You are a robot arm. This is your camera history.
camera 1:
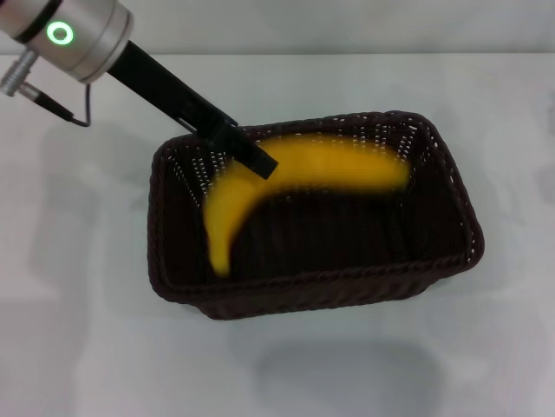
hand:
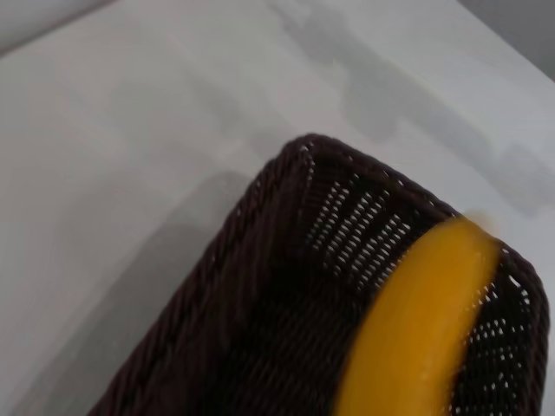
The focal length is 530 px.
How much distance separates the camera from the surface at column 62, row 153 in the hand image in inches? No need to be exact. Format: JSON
{"answer_in": 16}
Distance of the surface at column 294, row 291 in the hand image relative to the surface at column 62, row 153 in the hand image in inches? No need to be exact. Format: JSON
{"answer_in": 8}
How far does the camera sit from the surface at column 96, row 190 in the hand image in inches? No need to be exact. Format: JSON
{"answer_in": 16}
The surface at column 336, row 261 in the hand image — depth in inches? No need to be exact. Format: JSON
{"answer_in": 15}
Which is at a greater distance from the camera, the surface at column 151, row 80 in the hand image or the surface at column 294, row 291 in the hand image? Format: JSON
{"answer": "surface at column 151, row 80 in the hand image"}
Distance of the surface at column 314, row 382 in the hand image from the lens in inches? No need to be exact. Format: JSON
{"answer_in": 14}
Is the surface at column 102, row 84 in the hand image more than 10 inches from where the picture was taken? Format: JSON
{"answer": true}
